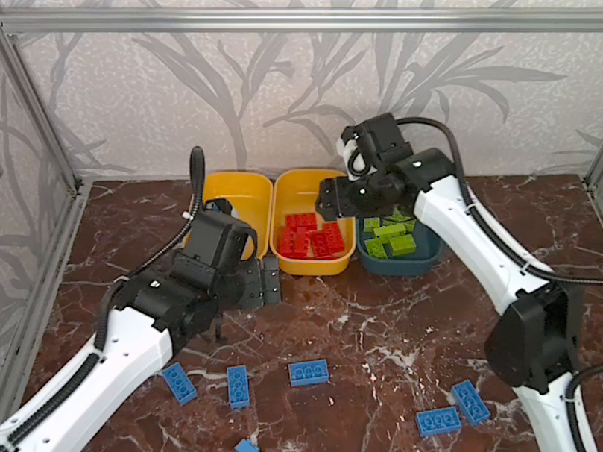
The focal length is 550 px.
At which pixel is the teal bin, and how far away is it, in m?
(414, 265), 1.077 m
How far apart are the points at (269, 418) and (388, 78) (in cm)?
66.9
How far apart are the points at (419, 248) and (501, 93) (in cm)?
35.7
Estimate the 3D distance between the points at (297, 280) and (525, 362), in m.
0.533
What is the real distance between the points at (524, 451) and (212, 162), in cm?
83.8
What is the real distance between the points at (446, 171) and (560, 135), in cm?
63.4
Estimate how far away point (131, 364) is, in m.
0.496
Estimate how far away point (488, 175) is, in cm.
125.0
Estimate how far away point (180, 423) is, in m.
0.888
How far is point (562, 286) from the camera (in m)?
0.596
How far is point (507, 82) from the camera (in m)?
1.093
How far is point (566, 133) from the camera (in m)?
1.191
